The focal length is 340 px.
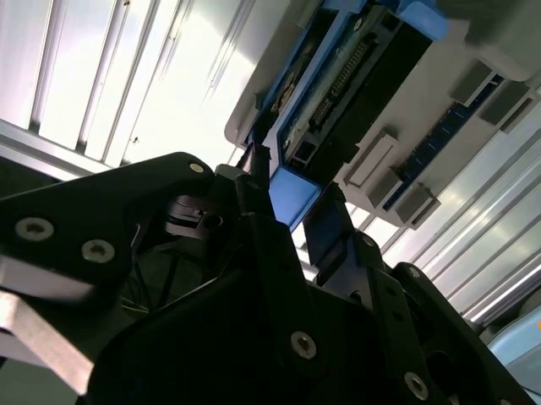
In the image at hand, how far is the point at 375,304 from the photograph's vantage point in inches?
3.52

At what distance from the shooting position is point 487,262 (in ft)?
1.26

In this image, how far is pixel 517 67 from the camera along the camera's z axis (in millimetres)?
133

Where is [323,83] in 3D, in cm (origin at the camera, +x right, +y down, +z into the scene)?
(2.2, -4.8, 13.7)

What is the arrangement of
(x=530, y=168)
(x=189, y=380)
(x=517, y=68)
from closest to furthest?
(x=189, y=380) → (x=517, y=68) → (x=530, y=168)

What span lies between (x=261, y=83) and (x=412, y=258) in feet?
0.84

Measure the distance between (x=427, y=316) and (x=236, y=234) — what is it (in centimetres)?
6.6

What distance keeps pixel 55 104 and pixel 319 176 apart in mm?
253

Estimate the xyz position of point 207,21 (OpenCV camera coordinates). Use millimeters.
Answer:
(-46, -134, 250)

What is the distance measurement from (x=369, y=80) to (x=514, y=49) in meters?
0.06

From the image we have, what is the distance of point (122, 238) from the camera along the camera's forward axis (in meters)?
0.07

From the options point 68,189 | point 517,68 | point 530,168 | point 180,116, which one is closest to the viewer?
point 68,189

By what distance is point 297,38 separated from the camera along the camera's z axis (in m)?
0.25

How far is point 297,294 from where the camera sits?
0.253 feet

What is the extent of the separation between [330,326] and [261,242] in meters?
0.03

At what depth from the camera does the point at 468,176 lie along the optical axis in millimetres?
323

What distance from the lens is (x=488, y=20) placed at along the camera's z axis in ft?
0.42

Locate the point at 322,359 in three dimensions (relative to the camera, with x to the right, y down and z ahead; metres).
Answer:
(0.010, 0.031, 0.065)

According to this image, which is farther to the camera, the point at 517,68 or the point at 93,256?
the point at 517,68

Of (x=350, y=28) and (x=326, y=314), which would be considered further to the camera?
(x=350, y=28)

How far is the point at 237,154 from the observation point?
30.7 cm

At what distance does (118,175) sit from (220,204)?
3.3 centimetres

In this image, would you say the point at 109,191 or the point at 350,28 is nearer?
the point at 109,191
